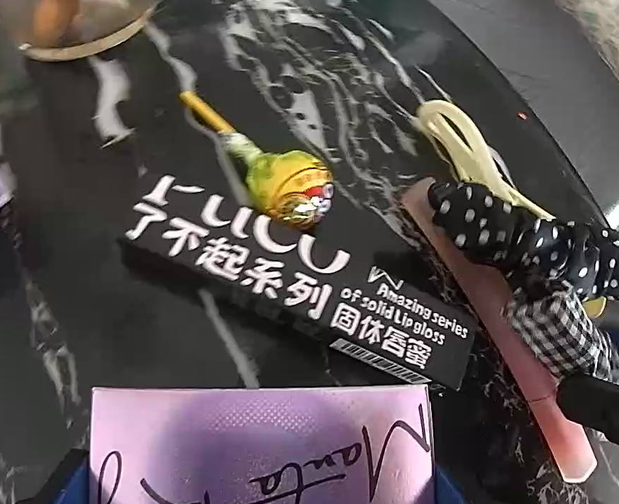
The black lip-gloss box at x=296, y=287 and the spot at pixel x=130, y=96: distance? 11.3 centimeters
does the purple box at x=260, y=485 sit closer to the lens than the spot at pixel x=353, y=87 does yes
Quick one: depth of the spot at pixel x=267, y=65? 18.8 centimeters
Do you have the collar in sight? no
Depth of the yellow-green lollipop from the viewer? 13.3 centimeters
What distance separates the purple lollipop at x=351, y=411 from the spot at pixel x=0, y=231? not in view
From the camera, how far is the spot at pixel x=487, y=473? 13.5 centimeters
